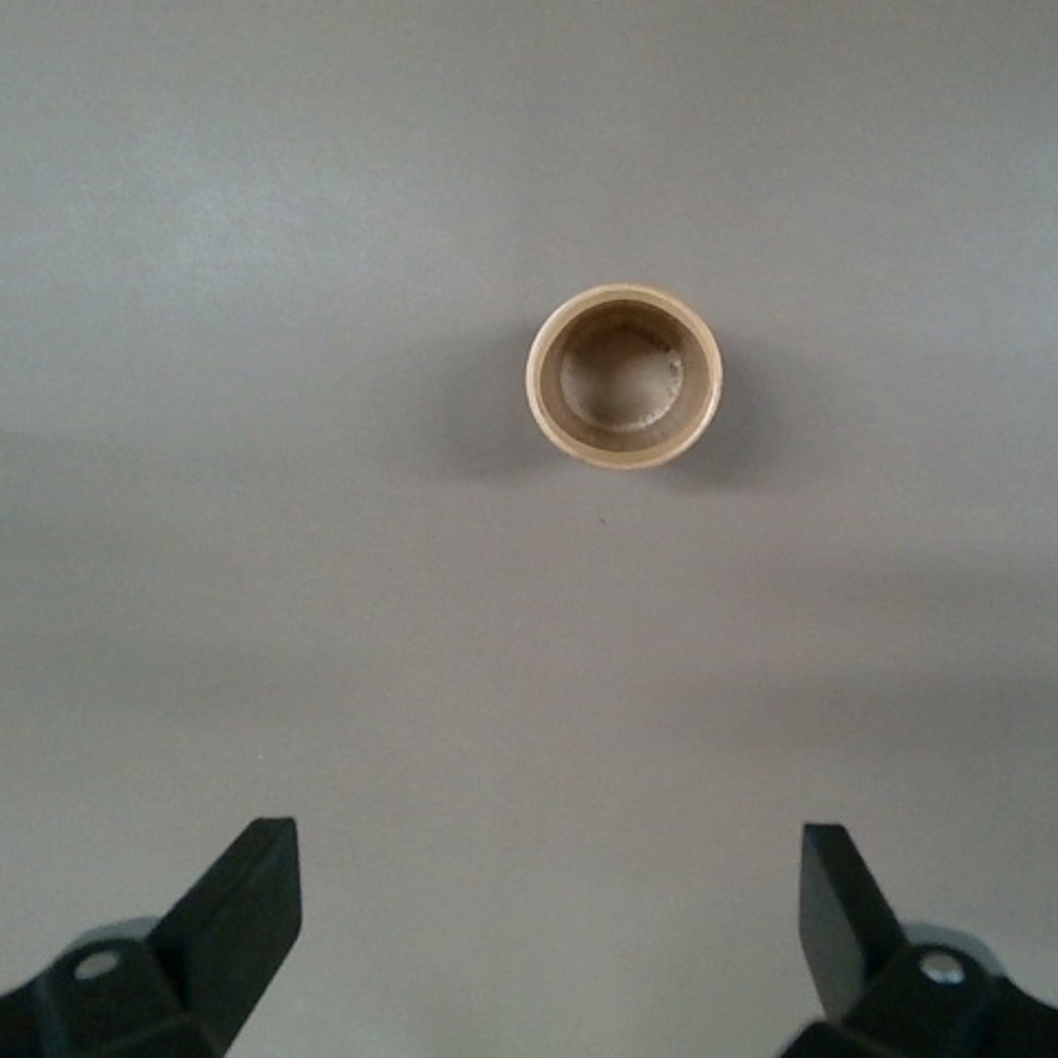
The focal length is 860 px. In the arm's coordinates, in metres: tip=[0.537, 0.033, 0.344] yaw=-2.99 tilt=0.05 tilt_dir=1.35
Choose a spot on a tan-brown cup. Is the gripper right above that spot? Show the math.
Tan-brown cup: pixel (622, 364)
Where the gripper would land: (603, 535)
Gap right in the image ≈ 0.013 m
Gap up in the image ≈ 0.099 m
Image right, in the arm's axes = (cos(yaw), sin(yaw)) = (cos(-2.99), sin(-2.99)) = (-0.989, -0.151)
Image up, in the arm's axes = (-sin(yaw), cos(yaw)) = (0.151, -0.989)
Move = gap right × image right + gap up × image up = 0.013 × (-0.989, -0.151) + 0.099 × (0.151, -0.989) = (0.002, -0.100) m
Goal = tip + move = (0.537, 0.033) + (0.002, -0.100) = (0.539, -0.067) m
Length of the move = √(0.002² + (-0.100)²) = 0.100 m
Lined up (within 0.02 m)? 0.100 ≥ 0.02, so no
